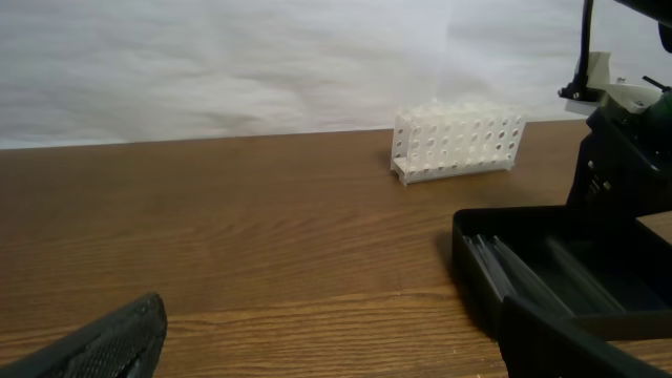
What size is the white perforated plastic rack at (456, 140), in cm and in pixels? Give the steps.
True size ≈ 18.1 cm
Opposite edges: (393, 147), (523, 129)
Size in the image = √((523 − 393)² + (147 − 129)²) = 131 px
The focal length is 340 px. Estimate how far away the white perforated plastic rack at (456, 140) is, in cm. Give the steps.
Depth = focal length × true size ÷ size in the image = 340 × 18.1 ÷ 131 = 47.0 cm
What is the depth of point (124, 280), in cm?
32.9
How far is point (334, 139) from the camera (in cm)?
61.4
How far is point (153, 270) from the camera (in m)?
0.341
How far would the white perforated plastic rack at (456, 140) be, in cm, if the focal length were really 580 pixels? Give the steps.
Depth = focal length × true size ÷ size in the image = 580 × 18.1 ÷ 131 = 80.1 cm
